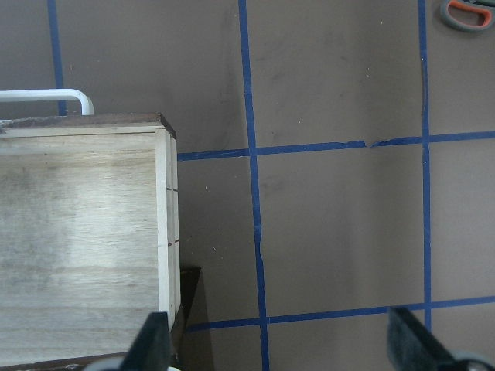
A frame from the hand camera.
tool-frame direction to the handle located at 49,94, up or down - up
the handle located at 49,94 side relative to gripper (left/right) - left
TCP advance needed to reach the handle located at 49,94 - 19.5 centimetres
